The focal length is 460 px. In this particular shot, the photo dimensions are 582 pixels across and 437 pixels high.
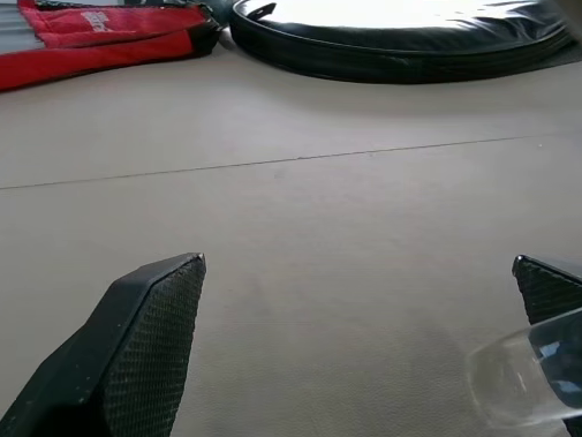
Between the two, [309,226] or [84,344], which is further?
[309,226]

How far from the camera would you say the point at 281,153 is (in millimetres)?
199

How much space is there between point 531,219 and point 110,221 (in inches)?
5.67

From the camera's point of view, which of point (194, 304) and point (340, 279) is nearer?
point (194, 304)

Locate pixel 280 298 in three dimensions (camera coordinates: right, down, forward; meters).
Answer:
(-0.002, 0.022, 0.125)

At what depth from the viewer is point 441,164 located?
0.195 m

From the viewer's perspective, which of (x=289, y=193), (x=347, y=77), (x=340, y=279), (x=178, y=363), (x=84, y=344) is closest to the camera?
(x=84, y=344)

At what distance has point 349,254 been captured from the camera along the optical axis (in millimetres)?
141

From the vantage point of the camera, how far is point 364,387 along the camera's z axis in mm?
102

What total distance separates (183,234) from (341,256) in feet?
0.166

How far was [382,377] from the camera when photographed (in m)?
0.104

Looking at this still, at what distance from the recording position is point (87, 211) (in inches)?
6.16

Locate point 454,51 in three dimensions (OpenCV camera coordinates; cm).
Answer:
(11.0, -11.2, 30.2)

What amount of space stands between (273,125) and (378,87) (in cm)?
9.8

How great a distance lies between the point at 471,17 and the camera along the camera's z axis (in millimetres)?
342

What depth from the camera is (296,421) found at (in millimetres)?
95

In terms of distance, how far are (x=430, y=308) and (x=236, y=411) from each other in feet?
0.192
